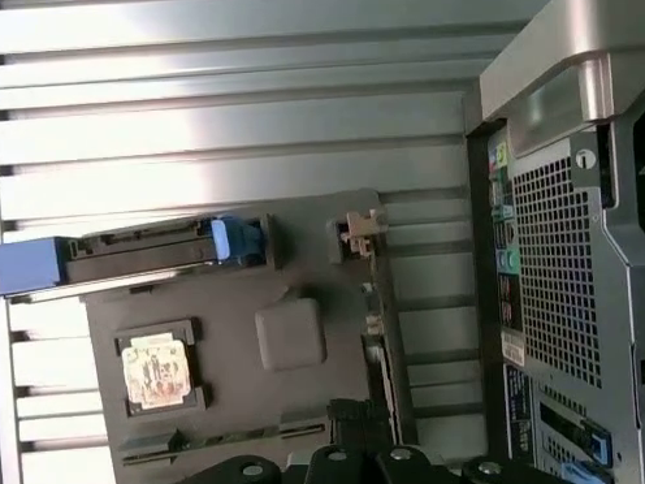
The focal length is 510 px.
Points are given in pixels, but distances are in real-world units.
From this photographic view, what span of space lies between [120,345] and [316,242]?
0.152 m

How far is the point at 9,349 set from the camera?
36.9cm

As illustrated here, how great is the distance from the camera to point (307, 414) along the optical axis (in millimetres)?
351

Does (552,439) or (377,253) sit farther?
(552,439)

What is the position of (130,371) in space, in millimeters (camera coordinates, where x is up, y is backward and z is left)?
(-88, -348, 130)

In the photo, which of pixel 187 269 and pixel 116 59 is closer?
pixel 187 269

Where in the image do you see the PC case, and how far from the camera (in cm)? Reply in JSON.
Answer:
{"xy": [571, 256], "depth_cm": 24.9}

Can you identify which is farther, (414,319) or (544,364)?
(414,319)

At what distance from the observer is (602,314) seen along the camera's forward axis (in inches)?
8.87

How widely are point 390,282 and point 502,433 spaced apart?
0.436ft

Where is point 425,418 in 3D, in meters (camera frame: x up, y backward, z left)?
(-0.130, -0.372, -0.076)

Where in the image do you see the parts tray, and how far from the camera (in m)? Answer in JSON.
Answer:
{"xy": [234, 387], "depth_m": 0.361}

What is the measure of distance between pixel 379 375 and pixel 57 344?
236 mm

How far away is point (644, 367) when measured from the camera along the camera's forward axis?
0.205 m

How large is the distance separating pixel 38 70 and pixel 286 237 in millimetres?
217

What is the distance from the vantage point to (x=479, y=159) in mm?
356

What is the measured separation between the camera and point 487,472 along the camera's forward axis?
0.317 ft

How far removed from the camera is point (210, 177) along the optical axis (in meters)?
0.372

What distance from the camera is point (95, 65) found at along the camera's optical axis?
0.374 m
